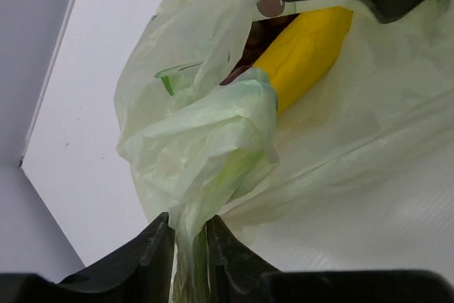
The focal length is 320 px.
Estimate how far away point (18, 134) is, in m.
0.678
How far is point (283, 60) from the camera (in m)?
0.221
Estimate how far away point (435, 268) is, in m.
0.223
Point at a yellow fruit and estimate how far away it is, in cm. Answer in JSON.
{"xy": [307, 47], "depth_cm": 21.4}
